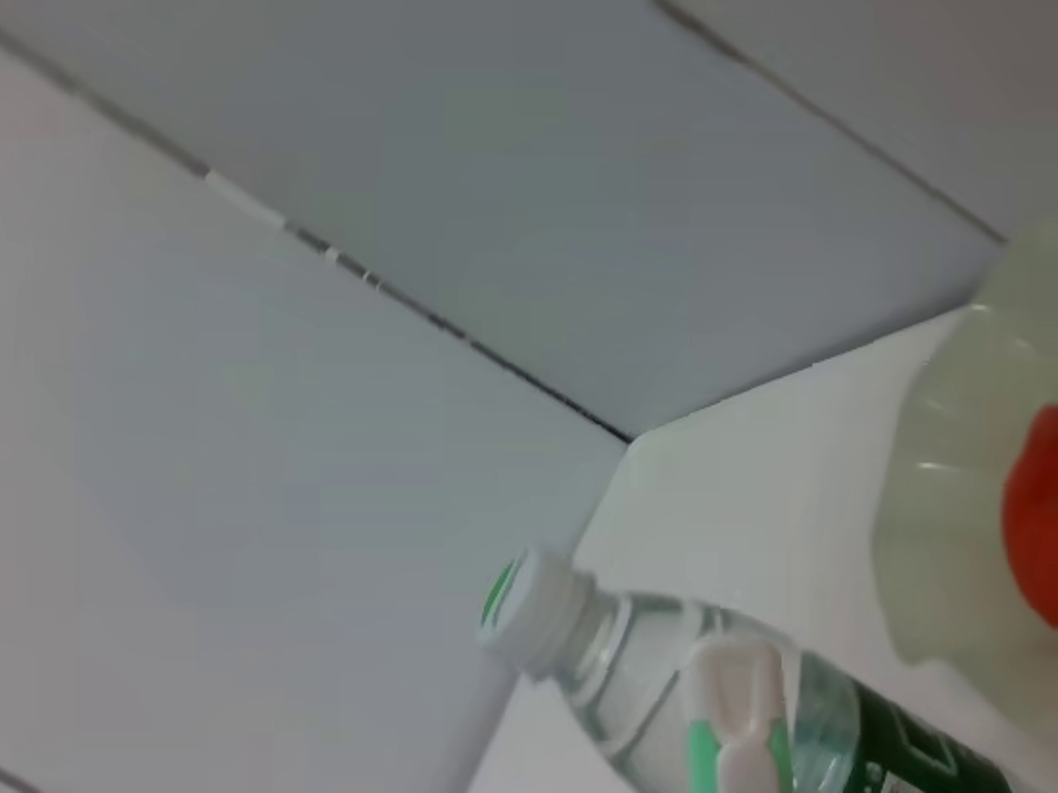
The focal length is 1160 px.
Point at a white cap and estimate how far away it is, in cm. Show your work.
Pixel: (534, 601)
Endpoints: (505, 660), (564, 557)
Apparent size = sqrt((564 - 505)^2 + (660 - 557)^2) = 119 px
Real size: about 3.1 cm
Depth = focal length * real size / apparent size = 1160 * 3.1 / 119 = 30.2 cm
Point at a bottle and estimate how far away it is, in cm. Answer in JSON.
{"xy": [617, 649], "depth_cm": 30.8}
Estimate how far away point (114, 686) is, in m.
0.753
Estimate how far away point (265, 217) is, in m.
0.835
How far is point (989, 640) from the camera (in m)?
0.346
